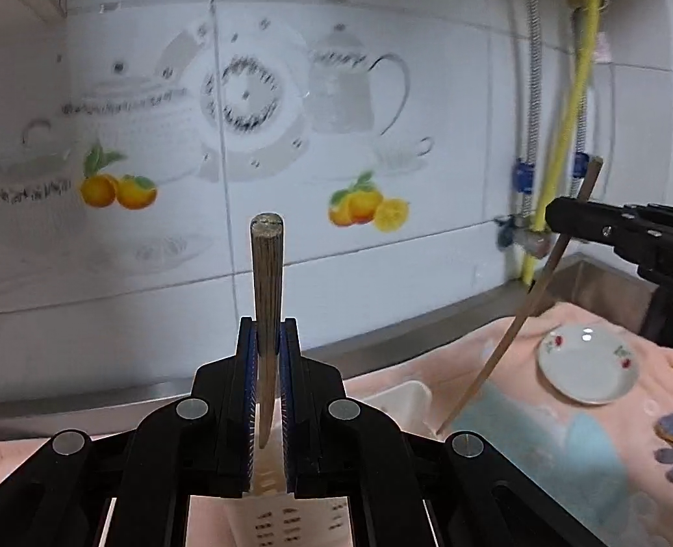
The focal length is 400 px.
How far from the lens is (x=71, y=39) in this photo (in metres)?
0.216

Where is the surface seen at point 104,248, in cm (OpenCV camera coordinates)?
(-19.5, -1.8, 29.7)

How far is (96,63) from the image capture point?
0.235 m

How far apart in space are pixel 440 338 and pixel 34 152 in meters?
0.496

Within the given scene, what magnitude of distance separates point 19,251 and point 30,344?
0.317ft

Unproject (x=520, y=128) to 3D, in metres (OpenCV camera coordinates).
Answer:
(0.258, -0.186, 0.480)

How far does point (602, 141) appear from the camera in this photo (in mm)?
583

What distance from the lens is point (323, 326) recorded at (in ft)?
1.452

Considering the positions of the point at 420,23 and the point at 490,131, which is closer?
the point at 420,23

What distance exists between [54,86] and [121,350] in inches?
9.80

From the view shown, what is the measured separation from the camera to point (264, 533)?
26.8 centimetres

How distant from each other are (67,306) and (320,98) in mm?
299

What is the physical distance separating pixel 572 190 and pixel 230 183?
50.8 cm

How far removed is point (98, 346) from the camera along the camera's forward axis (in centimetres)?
32.8

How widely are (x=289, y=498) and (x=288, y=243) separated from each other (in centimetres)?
23.0

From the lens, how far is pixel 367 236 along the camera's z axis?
42.2 centimetres

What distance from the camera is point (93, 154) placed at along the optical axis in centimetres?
26.3

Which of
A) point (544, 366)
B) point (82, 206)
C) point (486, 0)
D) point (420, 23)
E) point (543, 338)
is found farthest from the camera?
point (543, 338)

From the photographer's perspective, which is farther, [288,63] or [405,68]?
[405,68]

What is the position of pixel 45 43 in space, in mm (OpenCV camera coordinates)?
(-216, -173, 207)

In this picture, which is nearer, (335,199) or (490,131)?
(335,199)

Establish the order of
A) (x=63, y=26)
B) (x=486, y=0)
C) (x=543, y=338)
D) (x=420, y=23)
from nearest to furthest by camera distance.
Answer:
(x=63, y=26) → (x=420, y=23) → (x=486, y=0) → (x=543, y=338)

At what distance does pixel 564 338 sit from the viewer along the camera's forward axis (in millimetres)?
591
